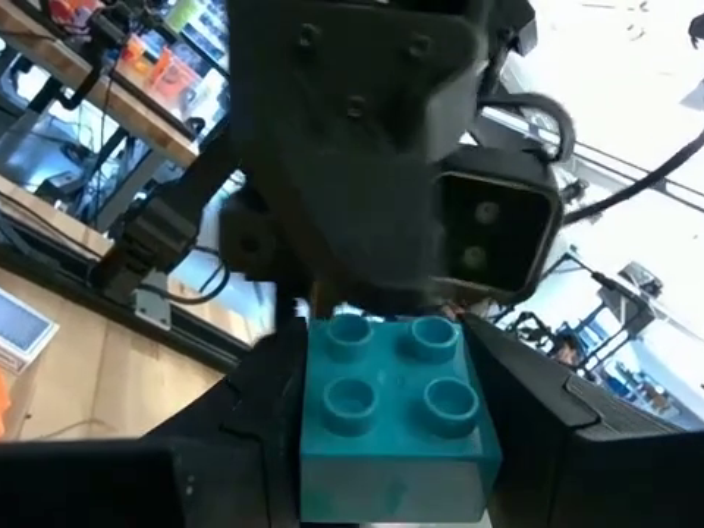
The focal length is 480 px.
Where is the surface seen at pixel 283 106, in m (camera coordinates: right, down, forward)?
(-0.016, -0.036, 0.109)

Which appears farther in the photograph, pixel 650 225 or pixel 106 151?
pixel 650 225

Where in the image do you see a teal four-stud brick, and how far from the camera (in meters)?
(390,396), 0.083 meters

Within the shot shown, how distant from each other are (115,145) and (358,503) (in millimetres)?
2641

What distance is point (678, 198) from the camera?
424.1 cm

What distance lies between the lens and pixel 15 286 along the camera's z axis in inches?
19.52

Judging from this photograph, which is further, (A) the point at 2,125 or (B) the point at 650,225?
(B) the point at 650,225

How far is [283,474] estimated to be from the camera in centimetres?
7.3

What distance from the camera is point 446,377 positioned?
0.266ft

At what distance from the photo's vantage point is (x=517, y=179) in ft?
0.537

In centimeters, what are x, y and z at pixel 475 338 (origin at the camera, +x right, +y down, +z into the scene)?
(2.5, 1.5, 9.8)

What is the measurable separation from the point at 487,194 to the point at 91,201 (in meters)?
2.340

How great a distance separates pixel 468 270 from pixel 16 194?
664mm

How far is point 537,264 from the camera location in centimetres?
17.4

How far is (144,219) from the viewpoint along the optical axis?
52.1cm

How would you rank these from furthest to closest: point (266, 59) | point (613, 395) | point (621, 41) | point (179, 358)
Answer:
point (621, 41) > point (179, 358) > point (266, 59) > point (613, 395)

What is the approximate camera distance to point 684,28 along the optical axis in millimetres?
3310

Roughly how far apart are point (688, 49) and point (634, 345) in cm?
270.2
